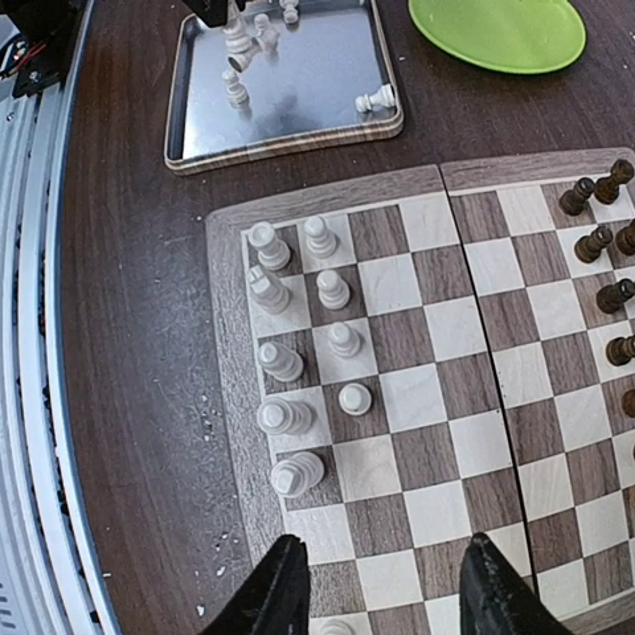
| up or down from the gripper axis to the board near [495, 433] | down |
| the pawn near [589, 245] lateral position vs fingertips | right 11.6 cm |
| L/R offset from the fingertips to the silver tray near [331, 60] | left 3.8 cm |
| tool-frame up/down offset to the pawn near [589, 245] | up 3.0 cm |
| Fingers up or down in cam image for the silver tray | up |
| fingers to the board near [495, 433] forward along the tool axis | 11.3 cm |
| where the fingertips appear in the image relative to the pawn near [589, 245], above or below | below |
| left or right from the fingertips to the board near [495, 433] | right |
